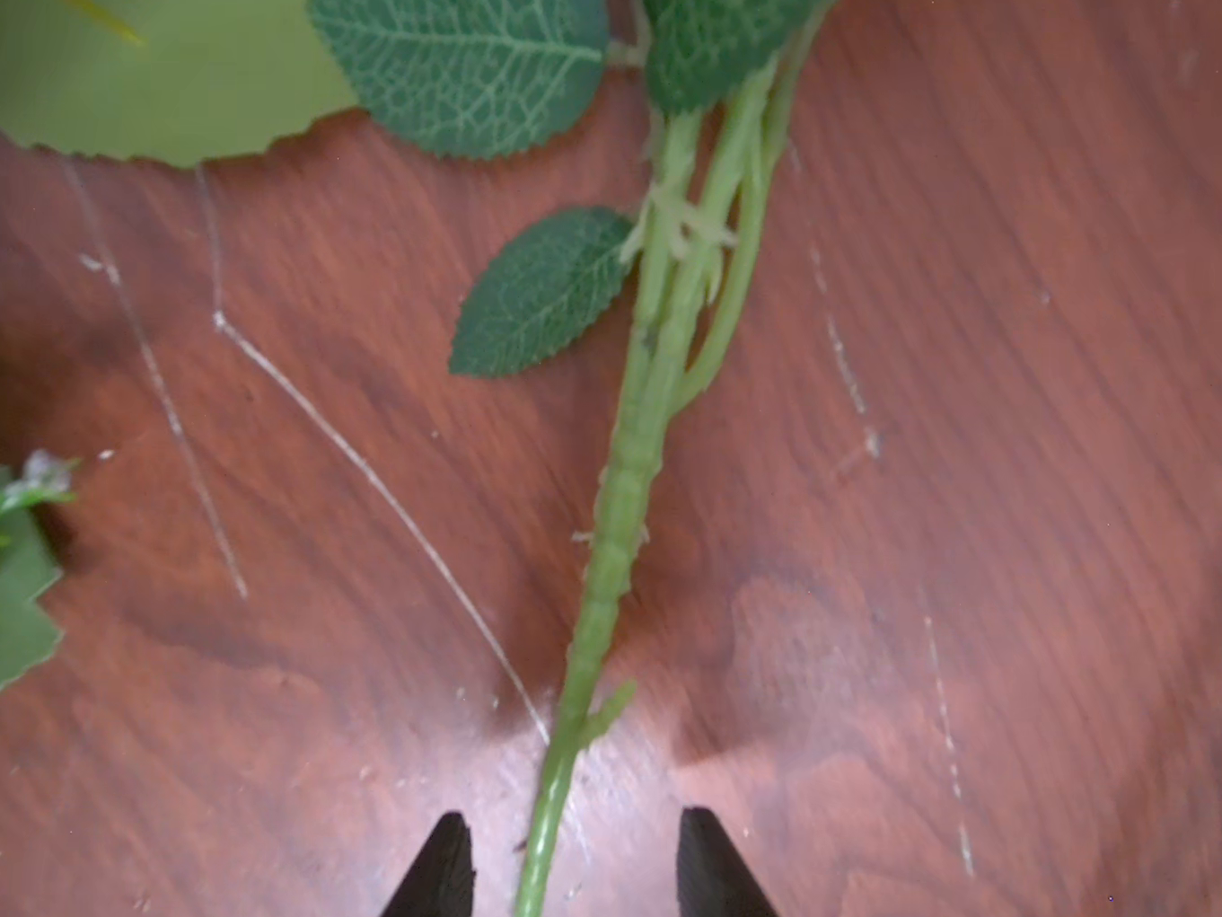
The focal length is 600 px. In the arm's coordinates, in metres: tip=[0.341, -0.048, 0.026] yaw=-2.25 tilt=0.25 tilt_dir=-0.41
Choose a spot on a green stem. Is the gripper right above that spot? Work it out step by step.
Green stem: pixel (617, 535)
Going straight down, the gripper lands at: (593, 779)
Gap right in the image ≈ 0.003 m
Gap up in the image ≈ 0.045 m
Image right, in the arm's axes = (cos(yaw), sin(yaw)) = (cos(-2.25), sin(-2.25)) = (-0.628, -0.778)
Image up, in the arm's axes = (-sin(yaw), cos(yaw)) = (0.778, -0.628)
Move = gap right × image right + gap up × image up = 0.003 × (-0.628, -0.778) + 0.045 × (0.778, -0.628) = (0.033, -0.031) m
Goal = tip + move = (0.341, -0.048) + (0.033, -0.031) = (0.374, -0.079) m
Distance to move = √(0.033² + (-0.031)²) = 0.045 m
Lined up (within 0.02 m)? 0.045 ≥ 0.02, so no
